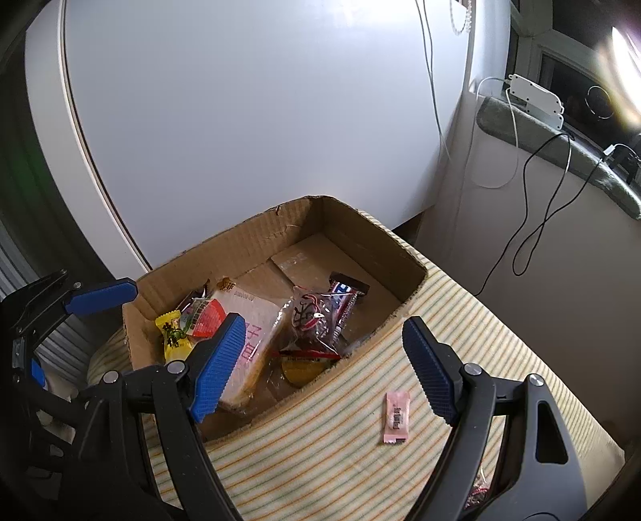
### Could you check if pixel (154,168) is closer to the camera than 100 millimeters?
Nope.

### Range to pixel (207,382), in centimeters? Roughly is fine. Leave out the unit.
7

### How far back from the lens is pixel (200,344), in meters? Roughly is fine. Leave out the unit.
0.08

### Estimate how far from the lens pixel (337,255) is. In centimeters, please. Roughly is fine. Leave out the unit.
30

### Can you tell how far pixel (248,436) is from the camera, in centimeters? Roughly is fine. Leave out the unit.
16

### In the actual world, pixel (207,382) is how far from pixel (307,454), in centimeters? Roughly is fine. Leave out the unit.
15

